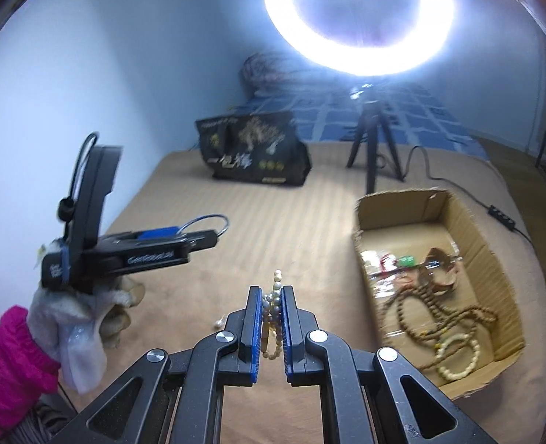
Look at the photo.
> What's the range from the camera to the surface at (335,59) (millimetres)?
258 millimetres.
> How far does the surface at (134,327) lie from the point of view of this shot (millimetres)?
277 millimetres.
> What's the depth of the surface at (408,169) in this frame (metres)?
0.408 metres.
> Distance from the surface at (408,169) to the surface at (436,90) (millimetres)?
1284 millimetres.
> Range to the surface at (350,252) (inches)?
11.9 inches.
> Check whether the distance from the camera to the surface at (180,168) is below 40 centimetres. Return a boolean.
False
